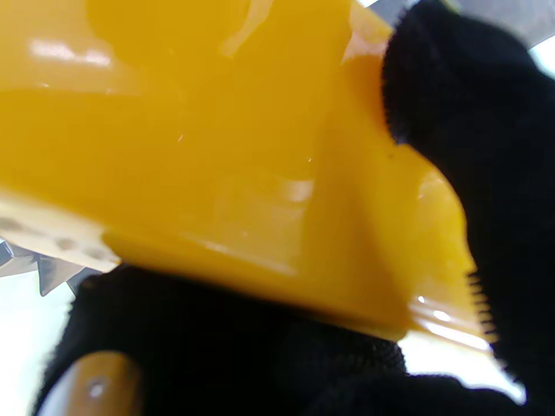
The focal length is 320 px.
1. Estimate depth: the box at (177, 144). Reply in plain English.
Looks like 6.2 centimetres.
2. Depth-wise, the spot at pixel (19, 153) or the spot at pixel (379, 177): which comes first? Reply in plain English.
The closer one is the spot at pixel (19, 153).
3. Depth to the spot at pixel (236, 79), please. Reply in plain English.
Depth: 6.9 centimetres.
